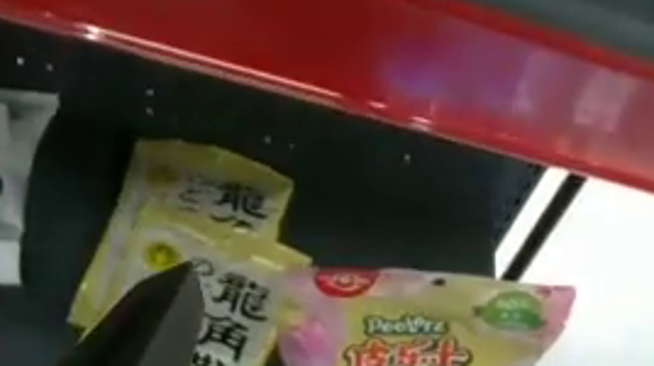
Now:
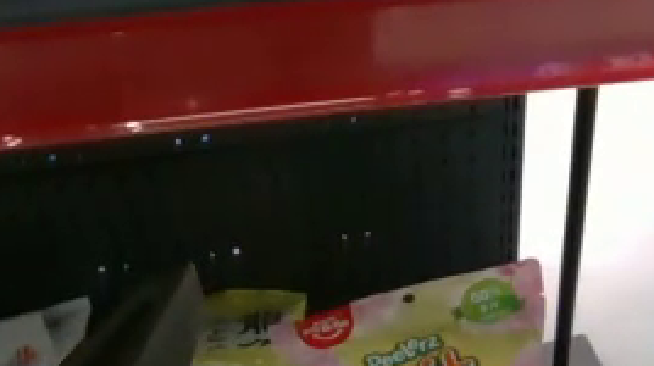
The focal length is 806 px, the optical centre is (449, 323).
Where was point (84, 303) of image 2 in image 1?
[51, 100]
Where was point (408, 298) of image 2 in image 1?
[438, 282]
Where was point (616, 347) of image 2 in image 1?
hidden
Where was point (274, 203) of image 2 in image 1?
hidden
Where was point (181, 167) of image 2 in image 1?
hidden
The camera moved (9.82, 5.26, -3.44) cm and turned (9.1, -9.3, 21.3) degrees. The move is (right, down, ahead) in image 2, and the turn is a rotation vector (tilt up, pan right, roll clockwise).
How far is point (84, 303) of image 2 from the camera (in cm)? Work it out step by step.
In image 1: (51, 100)
Lens distortion: small
Corrected for the turn = (51, 100) rotated by (-9.1, 9.3, -21.3) degrees = (180, 363)
Disparity in x = 180 - 84 = 96 px
Pixels from centre = 180 - 449 = -269 px
Depth = (focal length * move right - pixels from centre * move ahead) / disparity = (806 * 9.82 - (-269) * (-3.44)) / 96 = (7914.92 - 925.36) / 96 = 6989.56 / 96 = 72.8 cm
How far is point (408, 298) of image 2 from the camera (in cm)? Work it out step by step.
In image 1: (438, 282)
Lens distortion: small
Corrected for the turn = (438, 282) rotated by (-9.1, 9.3, -21.3) degrees = (577, 390)
Disparity in x = 577 - 408 = 169 px
Pixels from centre = 577 - 449 = 128 px
Depth = (focal length * move right - pixels from centre * move ahead) / disparity = (806 * 9.82 - 128 * (-3.44)) / 169 = (7914.92 - (-440.32)) / 169 = 8355.24 / 169 = 49.4 cm
